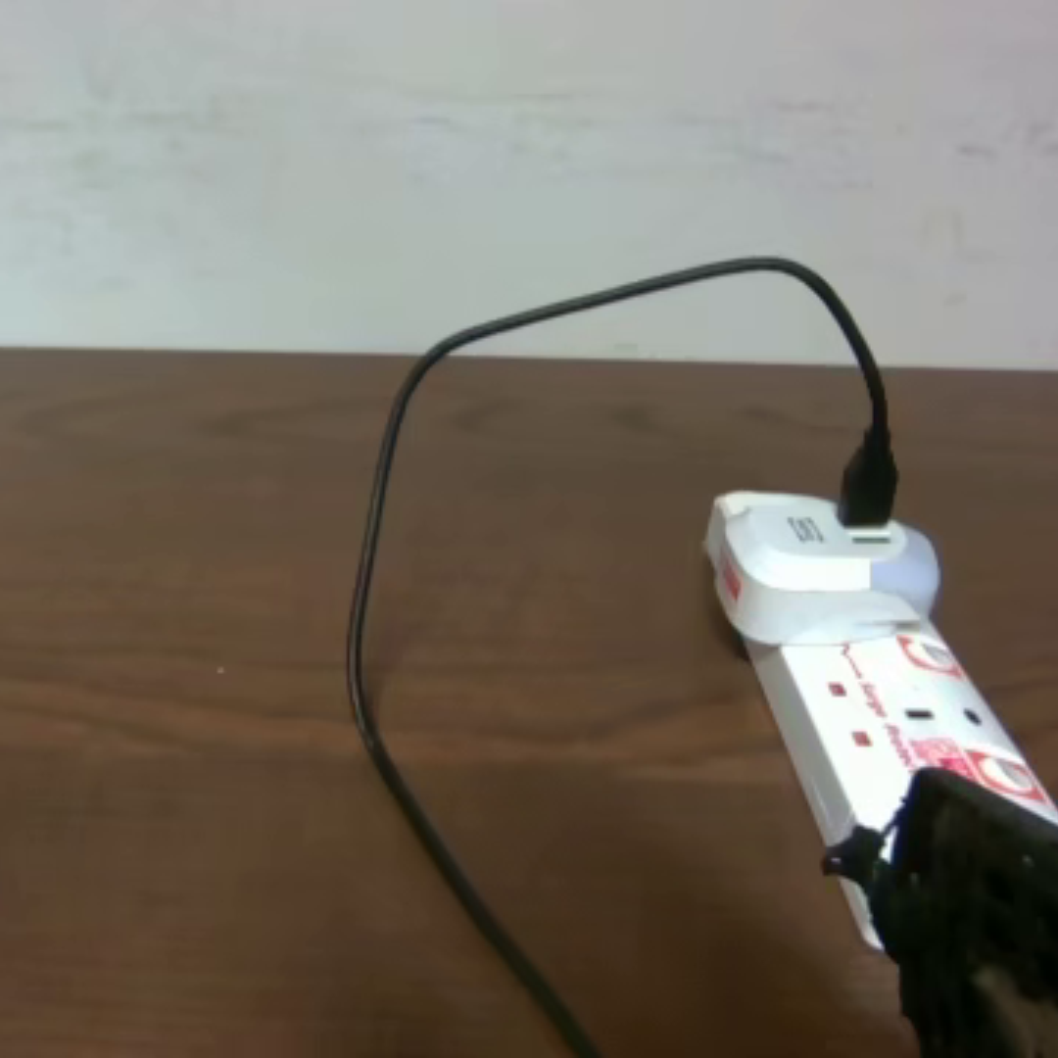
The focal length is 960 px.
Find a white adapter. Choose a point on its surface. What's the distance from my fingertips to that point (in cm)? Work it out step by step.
Where the fingertips would meet: at (391, 875), depth ≈ 9.5 cm
White adapter: at (824, 589), depth ≈ 31.6 cm
Forward = object depth − fingertip depth = 31.6 − 9.5 = 22.1 cm
Right of the fingertips ≈ 14.3 cm
Down from the fingertips ≈ -1.3 cm
Distance = √(forward² + right² + down²) = √(22.1² + 14.3² + (-1.3)²) = 26.4 cm
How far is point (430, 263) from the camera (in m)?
0.582
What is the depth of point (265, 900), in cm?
27.4
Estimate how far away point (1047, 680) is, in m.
0.347
